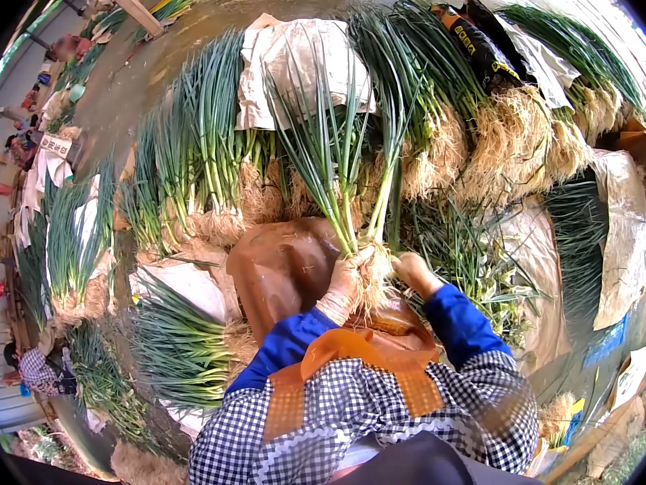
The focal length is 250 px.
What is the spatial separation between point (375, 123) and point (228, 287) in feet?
2.512

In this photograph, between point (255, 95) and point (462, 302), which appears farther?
point (255, 95)

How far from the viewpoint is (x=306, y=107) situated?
1.728ft

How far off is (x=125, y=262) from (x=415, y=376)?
1547 mm

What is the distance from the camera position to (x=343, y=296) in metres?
0.431

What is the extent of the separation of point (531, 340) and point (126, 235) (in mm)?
2144

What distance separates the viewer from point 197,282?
0.902 m

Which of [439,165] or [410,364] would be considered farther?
[439,165]

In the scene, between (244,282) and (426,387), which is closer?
(426,387)

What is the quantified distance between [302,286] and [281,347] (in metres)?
0.173

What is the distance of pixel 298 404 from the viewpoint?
0.241 meters

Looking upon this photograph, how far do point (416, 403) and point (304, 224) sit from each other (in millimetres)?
423

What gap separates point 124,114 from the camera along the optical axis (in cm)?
130.3

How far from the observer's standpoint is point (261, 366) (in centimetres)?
39.3

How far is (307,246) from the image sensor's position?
19.95 inches

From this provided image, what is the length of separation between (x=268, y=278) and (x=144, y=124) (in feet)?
4.272

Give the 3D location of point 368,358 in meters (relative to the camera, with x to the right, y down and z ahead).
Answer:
(0.068, 0.173, 0.339)

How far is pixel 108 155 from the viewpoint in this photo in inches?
50.86

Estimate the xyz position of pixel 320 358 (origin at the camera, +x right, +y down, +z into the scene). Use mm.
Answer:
(-4, 166, 326)

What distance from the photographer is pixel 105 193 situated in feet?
3.892

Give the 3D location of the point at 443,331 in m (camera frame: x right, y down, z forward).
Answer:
(0.241, 0.179, 0.432)

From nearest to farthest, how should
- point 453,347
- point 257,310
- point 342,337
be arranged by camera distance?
point 342,337 < point 453,347 < point 257,310

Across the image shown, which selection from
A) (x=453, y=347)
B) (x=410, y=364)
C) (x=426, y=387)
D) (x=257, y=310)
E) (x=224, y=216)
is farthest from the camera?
(x=224, y=216)
